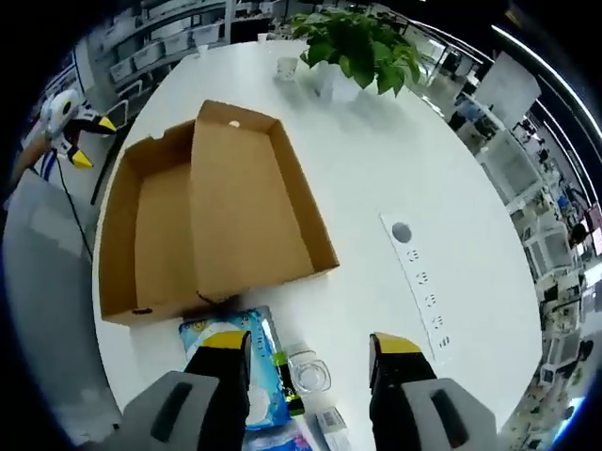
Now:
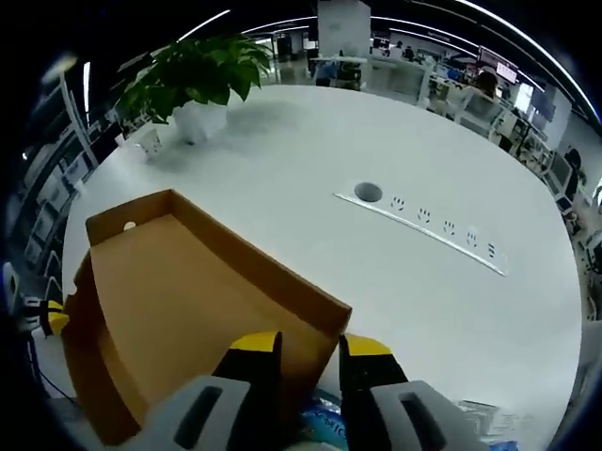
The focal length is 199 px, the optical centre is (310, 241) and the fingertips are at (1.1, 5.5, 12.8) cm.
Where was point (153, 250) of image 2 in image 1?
[243, 155]
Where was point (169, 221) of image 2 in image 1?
[264, 141]
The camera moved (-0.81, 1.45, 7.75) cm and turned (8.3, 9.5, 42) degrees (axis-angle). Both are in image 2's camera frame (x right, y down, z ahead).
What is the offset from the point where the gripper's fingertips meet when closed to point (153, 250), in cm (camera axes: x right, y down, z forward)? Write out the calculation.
In image 1: (243, 155)
Lens distortion: too large to triangulate
Estimated depth: about 19.1 cm
Right of the camera: about -19.5 cm
Down from the camera: about 1.1 cm
From the fingertips = (right, down, depth) - fingertips = (-19.5, 1.1, 19.1) - (1.1, 5.5, 12.8) = (-20.6, -4.4, 6.3) cm
Between the fingers? no
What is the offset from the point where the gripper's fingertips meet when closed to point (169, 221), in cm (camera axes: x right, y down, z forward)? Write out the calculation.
In image 1: (264, 141)
Lens distortion: too large to triangulate
Estimated depth: about 24.1 cm
Right of the camera: about -20.9 cm
Down from the camera: about -3.0 cm
From the fingertips = (right, down, depth) - fingertips = (-20.9, -3.0, 24.1) - (1.1, 5.5, 12.8) = (-22.0, -8.5, 11.3) cm
Between the fingers? no
